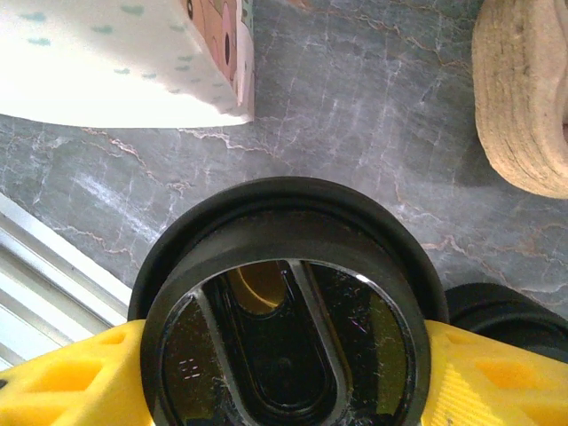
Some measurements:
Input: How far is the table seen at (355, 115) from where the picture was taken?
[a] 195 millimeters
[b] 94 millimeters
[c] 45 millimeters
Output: [a] 195 millimeters
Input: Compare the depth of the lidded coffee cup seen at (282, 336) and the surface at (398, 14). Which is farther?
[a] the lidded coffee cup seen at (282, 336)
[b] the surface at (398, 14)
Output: [b] the surface at (398, 14)
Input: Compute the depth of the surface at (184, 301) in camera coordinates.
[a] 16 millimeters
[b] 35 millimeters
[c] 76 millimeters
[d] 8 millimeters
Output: [c] 76 millimeters
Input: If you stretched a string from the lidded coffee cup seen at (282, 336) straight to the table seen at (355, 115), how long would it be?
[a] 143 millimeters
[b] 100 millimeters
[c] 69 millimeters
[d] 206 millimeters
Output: [a] 143 millimeters
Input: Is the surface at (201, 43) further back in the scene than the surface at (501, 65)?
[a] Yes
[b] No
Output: [b] No
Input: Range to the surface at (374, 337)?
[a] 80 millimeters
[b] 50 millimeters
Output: [a] 80 millimeters
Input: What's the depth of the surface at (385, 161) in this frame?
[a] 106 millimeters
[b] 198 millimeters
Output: [b] 198 millimeters
